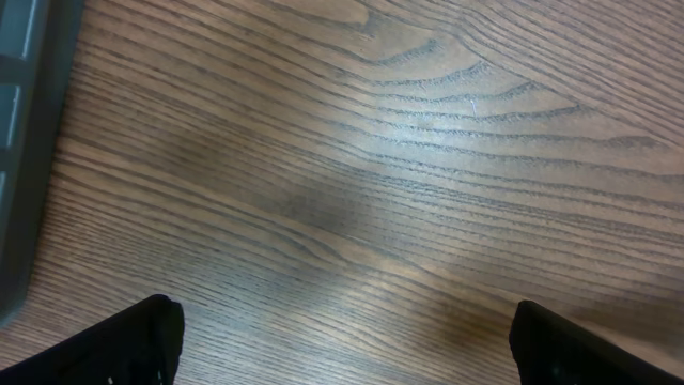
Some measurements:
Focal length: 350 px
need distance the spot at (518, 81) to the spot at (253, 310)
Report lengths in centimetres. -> 20.5 cm
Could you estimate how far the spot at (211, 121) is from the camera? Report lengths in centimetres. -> 19.0 cm
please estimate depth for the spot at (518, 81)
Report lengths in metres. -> 0.196 m
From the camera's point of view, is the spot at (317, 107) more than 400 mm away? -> no
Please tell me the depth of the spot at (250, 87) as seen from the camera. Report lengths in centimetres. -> 18.8 cm
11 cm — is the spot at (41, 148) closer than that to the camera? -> no
